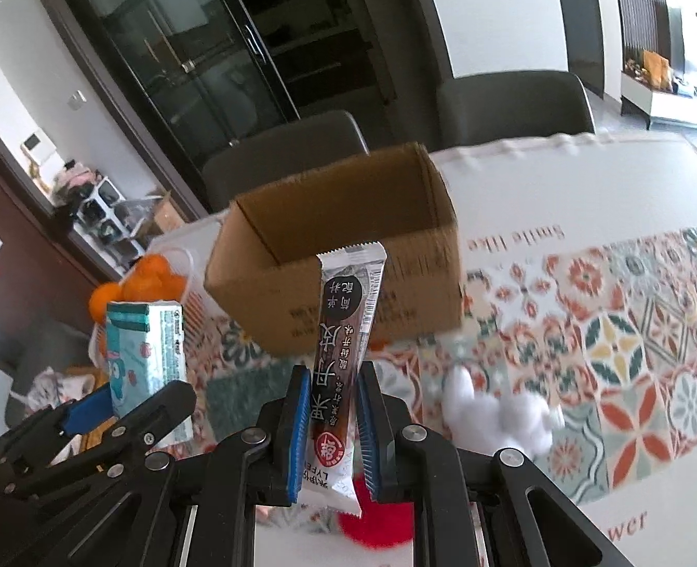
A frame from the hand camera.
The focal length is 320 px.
**Question:** Could you estimate how far the white plush toy seen at (497,416) is from the camera in inches?
**Answer:** 8.8

**Question:** How much is the distance from the long brown snack bar wrapper seen at (344,354) to the white plush toy seen at (497,416) in inches?
**Answer:** 7.3

**Question:** Where along the depth axis is the point at (370,353), counting from the camera in inches?
**Answer:** 14.0

**Question:** ok so the point at (109,207) and the long brown snack bar wrapper seen at (344,354), which one is further away from the camera in this shot
**Answer:** point at (109,207)

